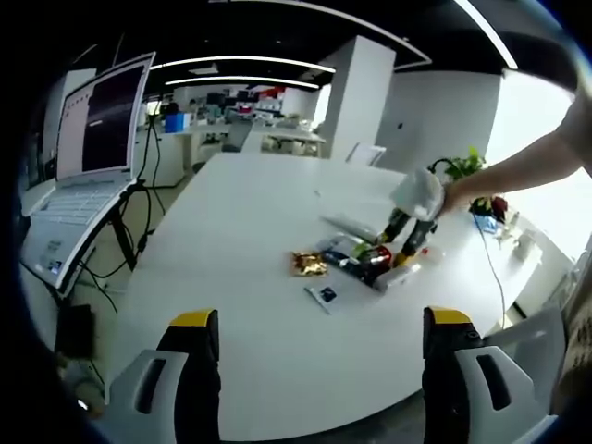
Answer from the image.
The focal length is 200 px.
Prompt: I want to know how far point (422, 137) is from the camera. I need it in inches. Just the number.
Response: 95.1

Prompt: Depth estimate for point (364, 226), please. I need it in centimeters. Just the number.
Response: 45.6

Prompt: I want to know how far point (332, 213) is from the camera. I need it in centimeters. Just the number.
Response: 54.0

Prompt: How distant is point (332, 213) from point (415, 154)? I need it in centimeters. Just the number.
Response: 275.8

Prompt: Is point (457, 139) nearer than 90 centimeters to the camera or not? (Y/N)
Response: N

